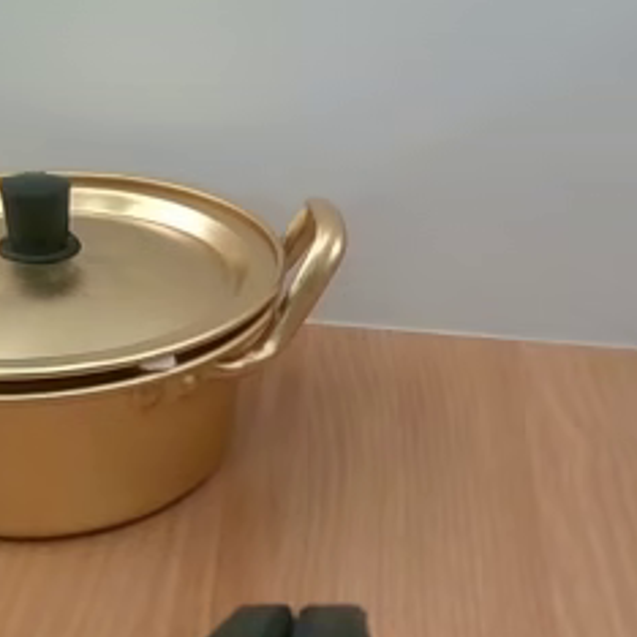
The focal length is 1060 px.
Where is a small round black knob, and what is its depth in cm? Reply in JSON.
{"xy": [34, 200], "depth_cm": 34.8}
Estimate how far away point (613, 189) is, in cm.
46.8
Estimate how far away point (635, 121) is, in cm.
45.2
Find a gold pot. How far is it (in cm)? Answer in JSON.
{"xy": [34, 341], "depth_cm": 31.5}
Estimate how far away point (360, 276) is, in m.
0.492
